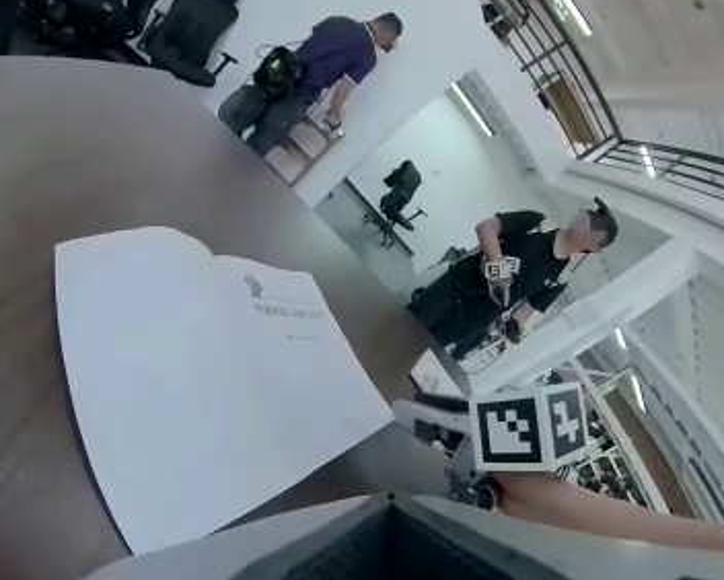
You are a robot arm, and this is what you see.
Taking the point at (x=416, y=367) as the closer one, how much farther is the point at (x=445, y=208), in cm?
431.5
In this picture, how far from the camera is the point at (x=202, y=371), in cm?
24.9
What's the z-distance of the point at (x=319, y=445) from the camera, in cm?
30.0
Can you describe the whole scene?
A tilted wide-angle view shows an open, mostly white booklet lying on a brown table, with a gripper carrying black-and-white square markers beside it. Two people in dark shirts stand further back in a bright room with white walls. Black office chairs and metal railings are also visible in the background.
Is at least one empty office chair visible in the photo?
Yes, there is an empty black office chair in view.
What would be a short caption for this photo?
Open booklet on a workspace table
